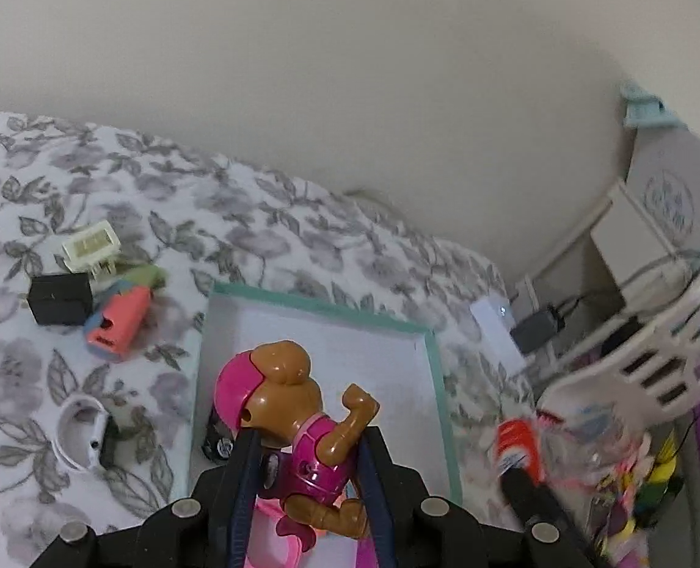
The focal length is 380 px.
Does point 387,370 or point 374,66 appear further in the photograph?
point 374,66

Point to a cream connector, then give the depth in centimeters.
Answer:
[91,244], 28.1 centimeters

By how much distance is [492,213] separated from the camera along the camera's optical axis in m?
0.603

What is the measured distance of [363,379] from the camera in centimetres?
35.1

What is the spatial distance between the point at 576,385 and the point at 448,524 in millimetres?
489

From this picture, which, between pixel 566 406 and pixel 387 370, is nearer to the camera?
pixel 387 370

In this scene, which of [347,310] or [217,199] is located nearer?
[347,310]

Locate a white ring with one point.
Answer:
[82,432]

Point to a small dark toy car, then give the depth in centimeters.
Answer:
(217,442), 23.5 centimeters

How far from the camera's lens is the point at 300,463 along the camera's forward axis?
0.358 ft

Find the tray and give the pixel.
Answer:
(433,386)

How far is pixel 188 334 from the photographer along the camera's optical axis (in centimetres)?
30.1

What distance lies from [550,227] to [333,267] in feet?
1.427

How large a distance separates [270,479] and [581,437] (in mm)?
534

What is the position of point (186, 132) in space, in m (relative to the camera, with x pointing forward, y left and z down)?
(0.482, 0.229, -0.232)

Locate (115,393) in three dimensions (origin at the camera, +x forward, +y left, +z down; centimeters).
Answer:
(23.7, 17.9, 7.9)

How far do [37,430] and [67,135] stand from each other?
417 millimetres

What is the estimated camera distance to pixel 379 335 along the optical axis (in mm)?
395

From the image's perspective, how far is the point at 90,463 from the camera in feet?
0.585

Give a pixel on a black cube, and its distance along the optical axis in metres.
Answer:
[60,299], 0.225 metres

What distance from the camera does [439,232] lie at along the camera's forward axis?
631 millimetres

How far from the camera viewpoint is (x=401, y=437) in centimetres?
32.8
